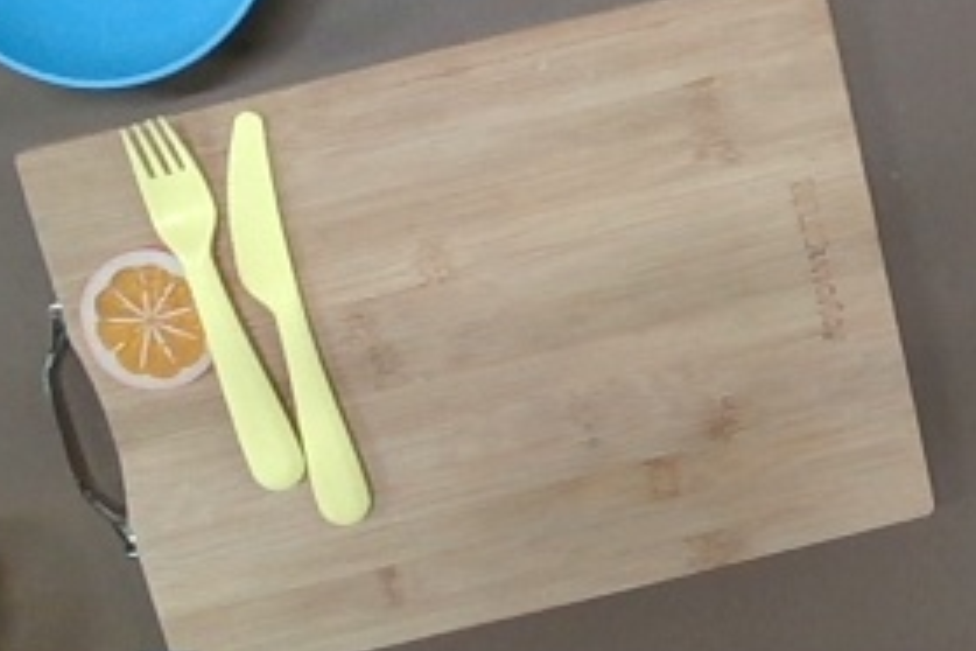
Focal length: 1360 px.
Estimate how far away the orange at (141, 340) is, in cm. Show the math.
Physical size: about 5.4 cm
Endpoints: (115, 260), (157, 386)
Size in the image = sqrt((157 - 115)^2 + (386 - 260)^2) = 133 px
Distance from the camera = focal length * physical size / size in the image = 1360 * 5.4 / 133 = 55.2 cm
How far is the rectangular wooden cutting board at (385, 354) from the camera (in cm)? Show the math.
Physical size: about 32.3 cm
Endpoints: (109, 419), (875, 240)
Size in the image = sqrt((875 - 109)^2 + (419 - 240)^2) = 787 px
Distance from the camera = focal length * physical size / size in the image = 1360 * 32.3 / 787 = 55.8 cm
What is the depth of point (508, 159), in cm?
54.8
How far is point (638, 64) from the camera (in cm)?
54.6
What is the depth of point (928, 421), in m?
0.59
